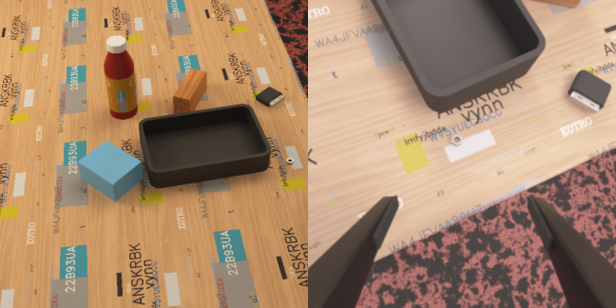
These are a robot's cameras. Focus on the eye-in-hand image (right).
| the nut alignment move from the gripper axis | left by 0.6 centimeters and up by 0.8 centimeters |
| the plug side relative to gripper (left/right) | right |
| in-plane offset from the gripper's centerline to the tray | left by 0.2 centimeters and up by 9.3 centimeters |
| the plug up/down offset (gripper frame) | up by 5.0 centimeters |
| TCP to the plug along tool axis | 11.1 centimeters |
